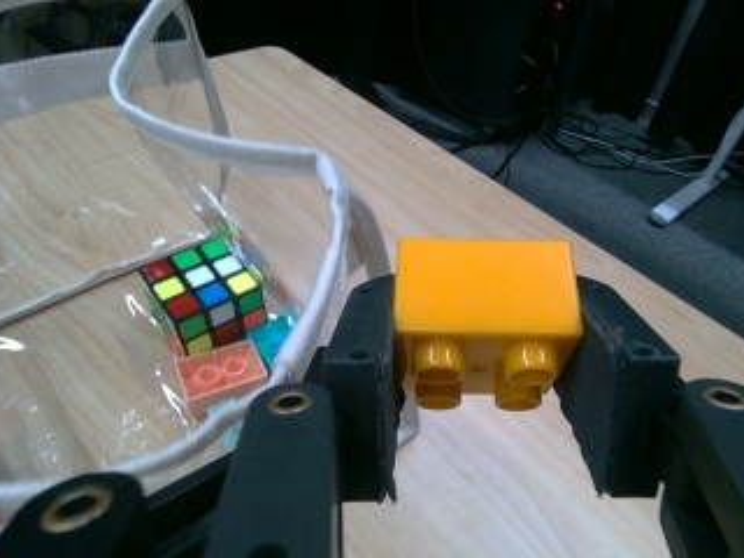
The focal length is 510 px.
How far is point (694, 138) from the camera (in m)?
2.01
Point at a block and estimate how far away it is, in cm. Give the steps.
Position in the image: (487, 305)
Edges: (396, 325), (582, 325)
Size in pixels = 582 - 396 = 186 px
Actual size: about 3.0 cm
Depth = focal length * actual size / size in pixels = 510 * 3.0 / 186 = 8.2 cm
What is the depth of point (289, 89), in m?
0.61
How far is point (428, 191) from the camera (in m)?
0.51
